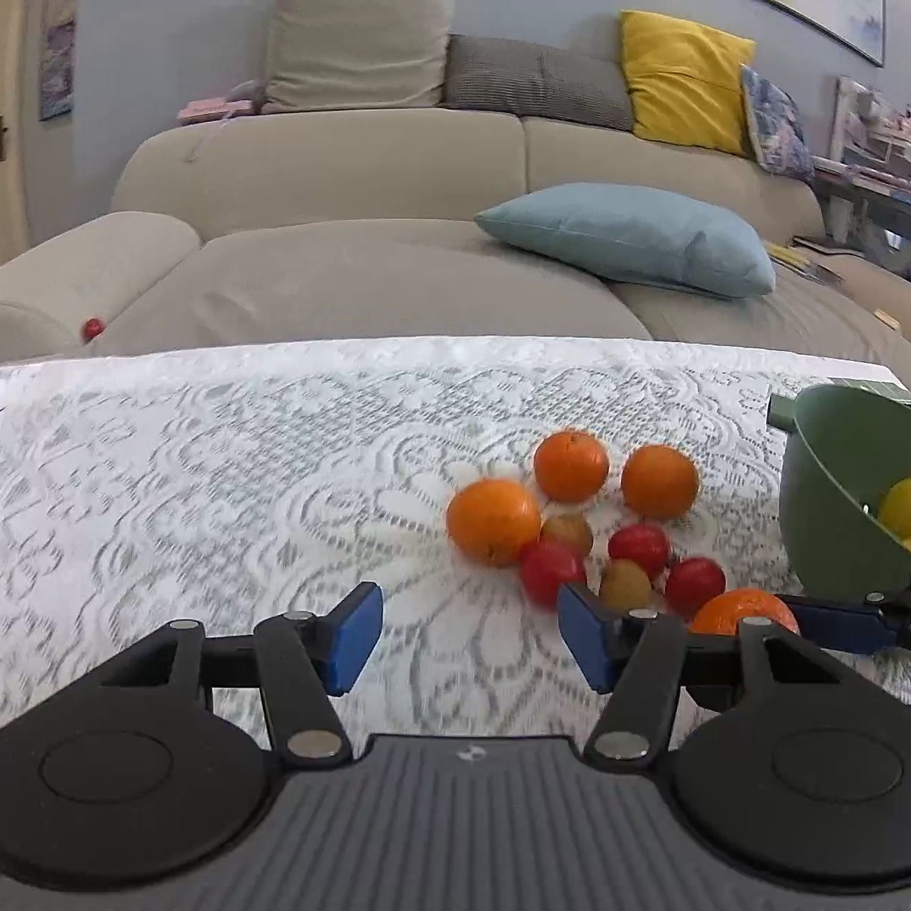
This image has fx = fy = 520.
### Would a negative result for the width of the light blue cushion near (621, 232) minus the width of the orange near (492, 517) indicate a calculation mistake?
yes

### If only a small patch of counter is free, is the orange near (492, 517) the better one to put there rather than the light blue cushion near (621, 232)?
yes

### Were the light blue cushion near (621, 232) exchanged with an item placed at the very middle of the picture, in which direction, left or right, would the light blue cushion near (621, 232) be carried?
left

